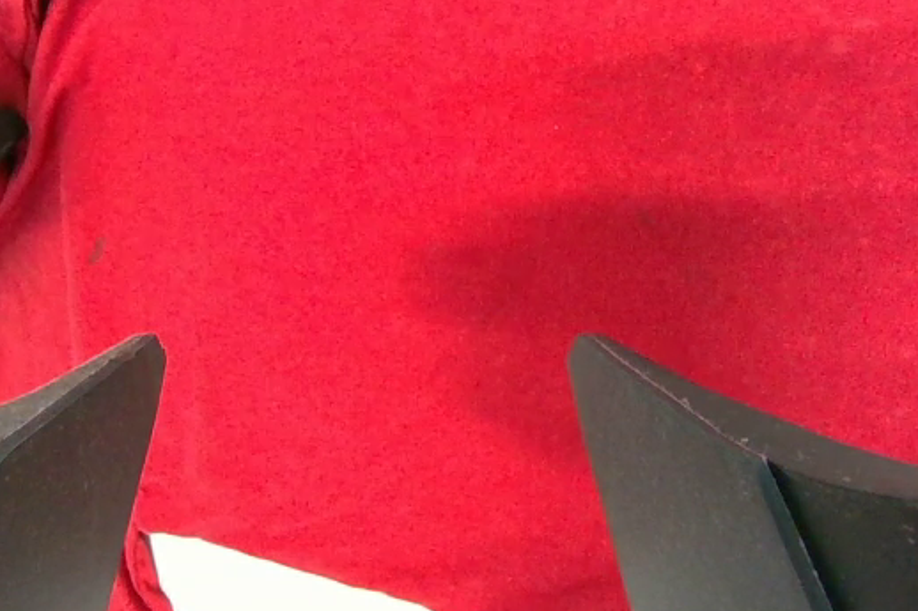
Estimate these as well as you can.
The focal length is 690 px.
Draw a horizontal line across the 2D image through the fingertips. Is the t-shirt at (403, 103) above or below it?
above
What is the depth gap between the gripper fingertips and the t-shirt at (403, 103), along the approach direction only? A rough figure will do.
12 centimetres
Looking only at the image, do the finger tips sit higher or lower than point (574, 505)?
higher
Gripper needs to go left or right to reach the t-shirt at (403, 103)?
right
